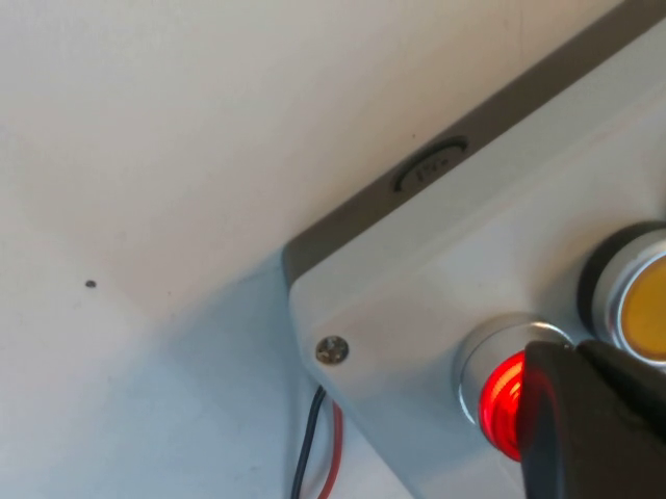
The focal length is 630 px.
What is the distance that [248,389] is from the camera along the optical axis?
0.653 ft

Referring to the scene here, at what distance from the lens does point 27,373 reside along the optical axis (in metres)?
0.188

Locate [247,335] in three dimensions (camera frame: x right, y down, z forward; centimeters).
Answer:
(-2.4, 2.4, 19.3)

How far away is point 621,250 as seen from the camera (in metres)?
0.124

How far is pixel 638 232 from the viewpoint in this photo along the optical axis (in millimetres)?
126

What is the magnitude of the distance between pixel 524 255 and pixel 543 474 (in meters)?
0.044

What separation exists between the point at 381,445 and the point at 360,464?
82mm

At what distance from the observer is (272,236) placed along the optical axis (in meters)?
0.185

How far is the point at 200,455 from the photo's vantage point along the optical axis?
204 millimetres

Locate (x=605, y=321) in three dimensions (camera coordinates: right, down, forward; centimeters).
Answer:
(5.5, 1.3, 12.5)

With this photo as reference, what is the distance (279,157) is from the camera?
0.178 m

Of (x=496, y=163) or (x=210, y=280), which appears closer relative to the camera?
(x=496, y=163)

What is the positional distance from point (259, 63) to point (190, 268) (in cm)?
6.1

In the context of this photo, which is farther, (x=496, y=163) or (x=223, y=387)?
(x=223, y=387)

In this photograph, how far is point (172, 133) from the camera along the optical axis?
0.566ft

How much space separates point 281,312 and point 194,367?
32 mm

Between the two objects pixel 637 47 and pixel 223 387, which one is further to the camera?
pixel 223 387
